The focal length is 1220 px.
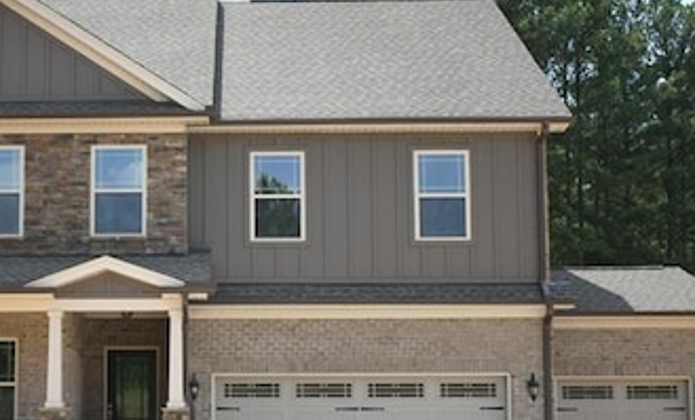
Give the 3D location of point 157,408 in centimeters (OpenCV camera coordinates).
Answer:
(-325, 339, 2066)

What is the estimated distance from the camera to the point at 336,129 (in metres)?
20.1

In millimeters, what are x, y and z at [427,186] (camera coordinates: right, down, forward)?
(1314, -384, 20311)

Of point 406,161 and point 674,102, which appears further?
point 674,102

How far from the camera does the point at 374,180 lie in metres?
20.3

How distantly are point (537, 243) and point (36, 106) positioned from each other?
27.9 feet

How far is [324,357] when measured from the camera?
1944cm

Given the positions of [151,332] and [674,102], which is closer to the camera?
[151,332]

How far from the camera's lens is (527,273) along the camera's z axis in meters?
20.2

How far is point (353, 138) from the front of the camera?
66.6ft

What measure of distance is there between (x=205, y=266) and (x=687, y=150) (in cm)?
3161

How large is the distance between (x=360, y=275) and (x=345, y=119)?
2.57m

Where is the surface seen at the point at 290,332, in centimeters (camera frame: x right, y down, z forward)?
(-91, 195, 1944)

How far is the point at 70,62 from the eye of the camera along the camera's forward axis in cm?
1998

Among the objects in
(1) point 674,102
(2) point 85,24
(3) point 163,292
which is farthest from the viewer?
(1) point 674,102

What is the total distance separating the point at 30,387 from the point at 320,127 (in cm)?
628

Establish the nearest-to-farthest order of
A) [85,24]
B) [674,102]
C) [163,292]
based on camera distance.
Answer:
1. [163,292]
2. [85,24]
3. [674,102]

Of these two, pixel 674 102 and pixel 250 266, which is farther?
pixel 674 102

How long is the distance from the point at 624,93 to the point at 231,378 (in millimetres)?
29964

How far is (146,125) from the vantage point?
1969 cm

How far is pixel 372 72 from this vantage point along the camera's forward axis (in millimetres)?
21764

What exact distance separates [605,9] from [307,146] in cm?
2811

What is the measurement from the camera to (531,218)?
20333 mm
